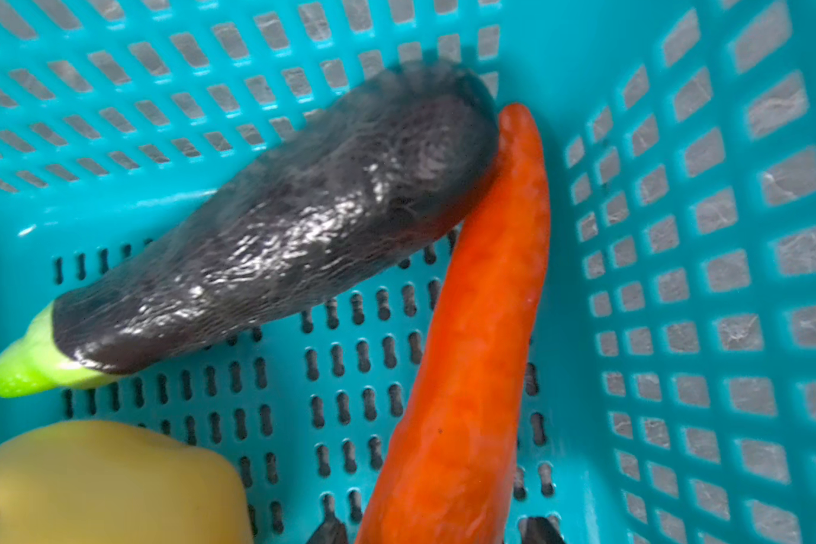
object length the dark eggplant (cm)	14.4
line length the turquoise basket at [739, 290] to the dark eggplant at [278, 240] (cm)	10.0
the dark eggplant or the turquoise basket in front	turquoise basket
